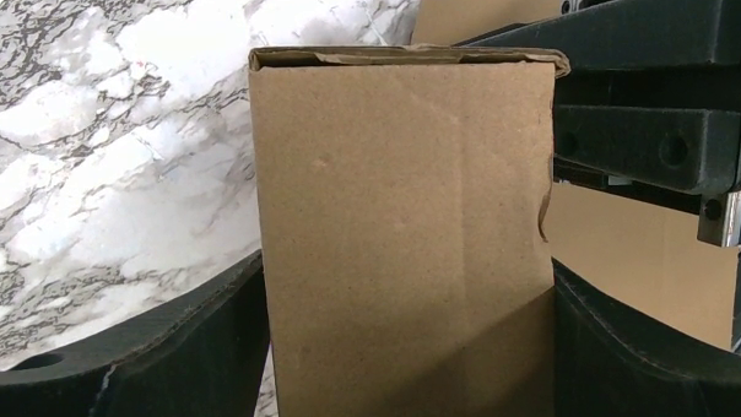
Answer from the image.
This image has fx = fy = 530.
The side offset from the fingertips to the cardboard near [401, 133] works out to 0.2 centimeters to the right.
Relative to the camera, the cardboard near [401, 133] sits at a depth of 10.6 centimeters.
